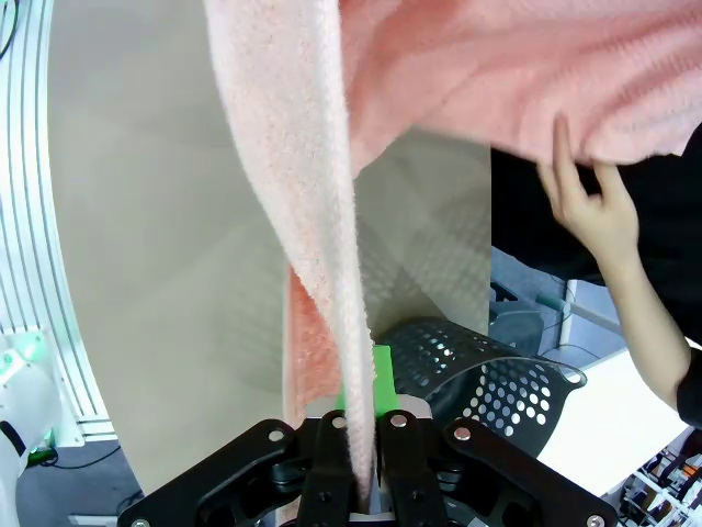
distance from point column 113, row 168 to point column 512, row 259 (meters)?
1.698

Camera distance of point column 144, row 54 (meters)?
0.380

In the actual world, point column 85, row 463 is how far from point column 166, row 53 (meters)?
1.811

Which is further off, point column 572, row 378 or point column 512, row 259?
point column 512, row 259

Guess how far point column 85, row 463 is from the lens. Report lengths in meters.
1.370

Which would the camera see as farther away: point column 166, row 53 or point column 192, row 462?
point column 192, row 462

